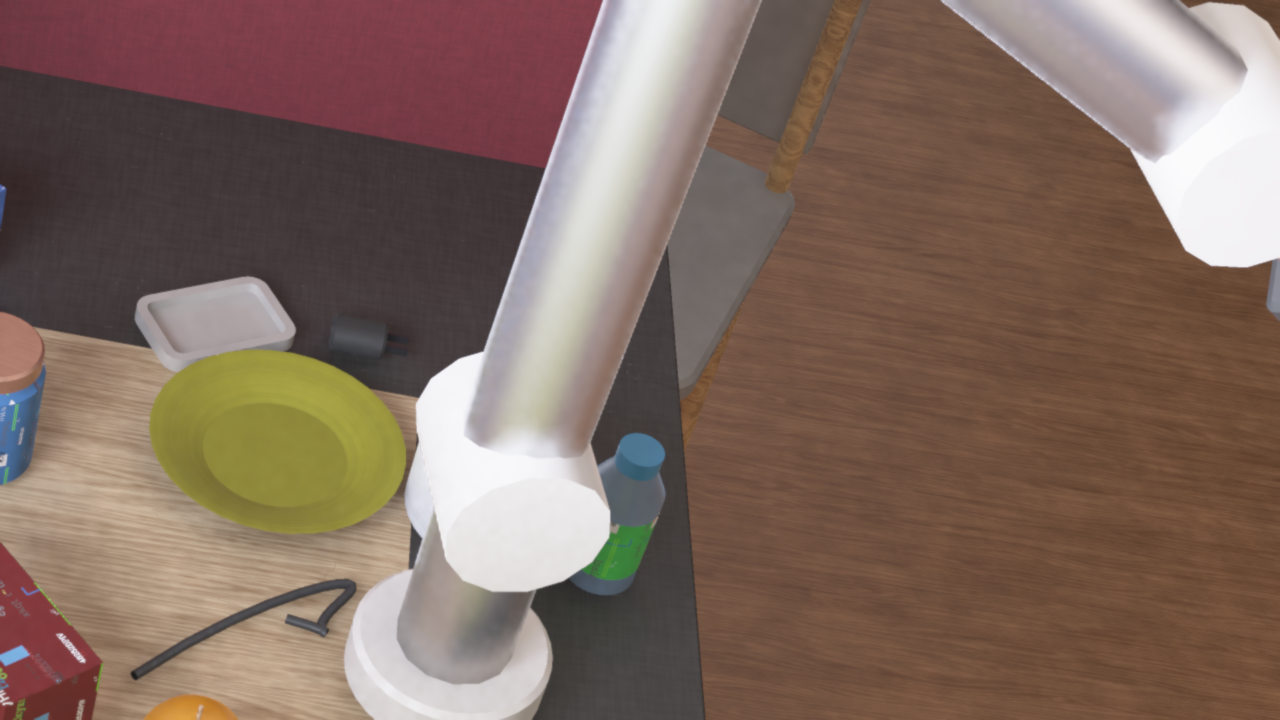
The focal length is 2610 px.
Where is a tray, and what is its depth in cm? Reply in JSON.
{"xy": [213, 321], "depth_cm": 180.6}
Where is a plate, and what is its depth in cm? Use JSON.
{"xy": [277, 441], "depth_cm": 173.6}
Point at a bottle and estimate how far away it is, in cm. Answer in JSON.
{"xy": [628, 514], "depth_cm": 166.9}
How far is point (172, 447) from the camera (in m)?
1.692
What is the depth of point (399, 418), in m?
1.789
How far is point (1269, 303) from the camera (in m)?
1.502
